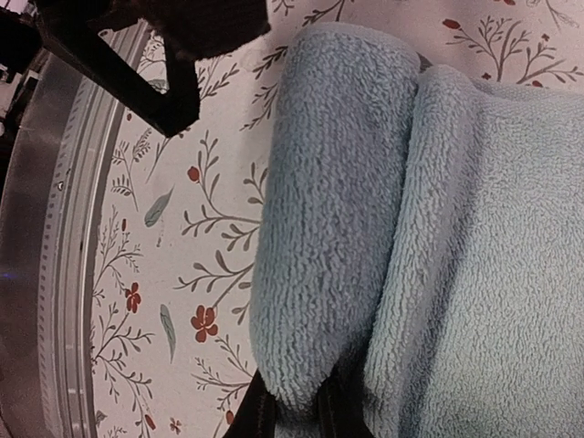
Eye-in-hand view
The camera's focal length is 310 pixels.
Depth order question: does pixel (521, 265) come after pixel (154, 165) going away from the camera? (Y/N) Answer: N
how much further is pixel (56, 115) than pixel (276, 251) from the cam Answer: about 0.246 metres
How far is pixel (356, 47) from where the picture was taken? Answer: about 0.083 metres
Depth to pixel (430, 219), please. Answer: about 0.081 metres
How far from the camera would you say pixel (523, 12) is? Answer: about 0.092 metres
